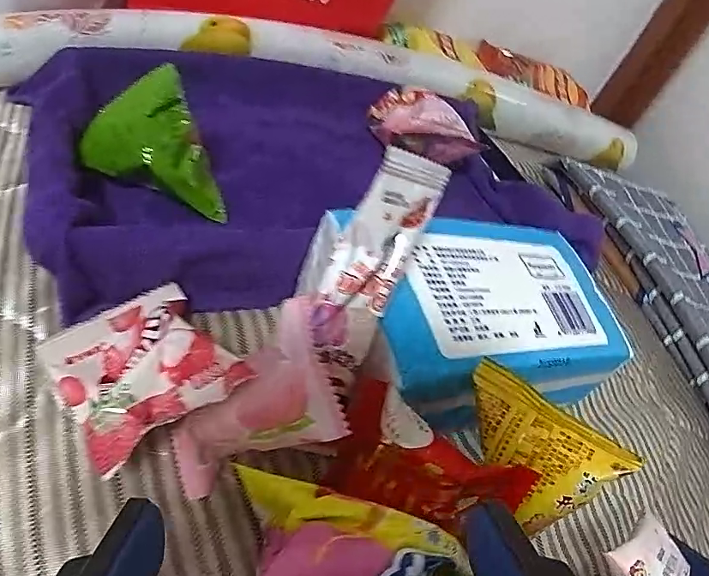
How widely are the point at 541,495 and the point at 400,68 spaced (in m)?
0.36

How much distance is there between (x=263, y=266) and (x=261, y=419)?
8.7cm

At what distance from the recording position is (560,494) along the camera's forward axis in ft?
0.55

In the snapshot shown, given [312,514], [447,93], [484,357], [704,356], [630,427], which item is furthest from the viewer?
[447,93]

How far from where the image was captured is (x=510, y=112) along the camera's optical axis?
19.65 inches

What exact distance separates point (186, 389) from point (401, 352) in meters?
0.08

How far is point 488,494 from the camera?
165 mm

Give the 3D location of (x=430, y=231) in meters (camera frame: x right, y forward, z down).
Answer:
(0.034, 0.236, -0.026)

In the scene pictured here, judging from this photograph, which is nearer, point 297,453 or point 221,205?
point 297,453

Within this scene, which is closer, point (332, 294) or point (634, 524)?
point (332, 294)

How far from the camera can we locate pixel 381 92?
1.376 feet

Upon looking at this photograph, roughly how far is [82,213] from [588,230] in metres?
0.32

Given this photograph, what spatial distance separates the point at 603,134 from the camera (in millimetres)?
579

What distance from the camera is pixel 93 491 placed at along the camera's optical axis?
15.9 cm

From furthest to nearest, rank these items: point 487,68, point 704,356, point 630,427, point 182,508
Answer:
point 487,68, point 704,356, point 630,427, point 182,508

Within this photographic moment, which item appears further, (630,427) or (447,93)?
(447,93)

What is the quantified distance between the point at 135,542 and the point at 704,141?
2.702 ft

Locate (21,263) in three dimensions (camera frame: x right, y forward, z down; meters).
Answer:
(-0.156, 0.213, -0.017)

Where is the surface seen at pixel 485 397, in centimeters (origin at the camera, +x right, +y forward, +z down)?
(4.9, 18.9, 3.9)

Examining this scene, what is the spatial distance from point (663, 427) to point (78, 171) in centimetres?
39.0

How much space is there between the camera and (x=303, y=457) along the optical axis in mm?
197

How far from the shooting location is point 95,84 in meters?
0.30

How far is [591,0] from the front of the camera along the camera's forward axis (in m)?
0.60
